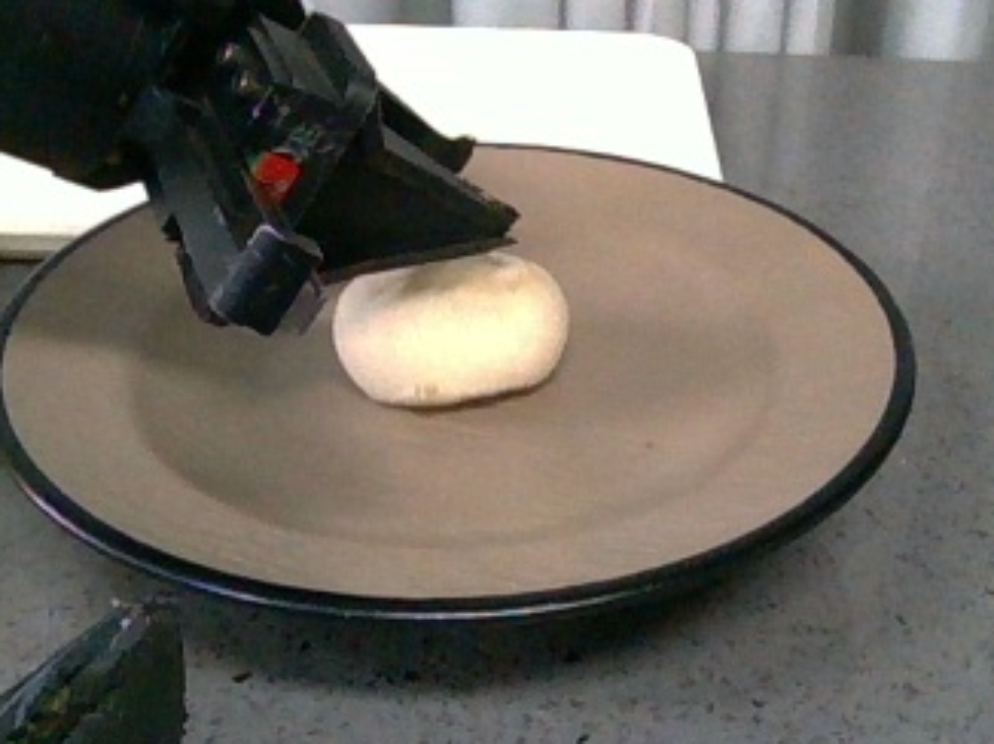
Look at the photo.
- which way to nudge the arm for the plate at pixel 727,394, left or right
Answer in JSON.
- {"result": "right"}
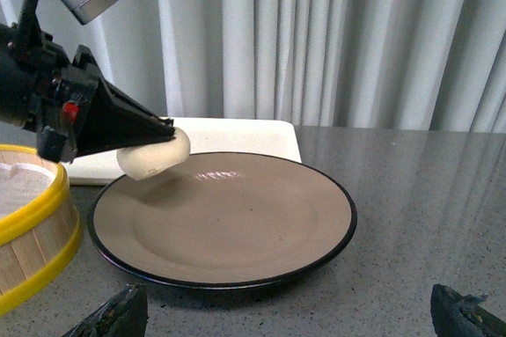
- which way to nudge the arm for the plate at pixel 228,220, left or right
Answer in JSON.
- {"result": "left"}
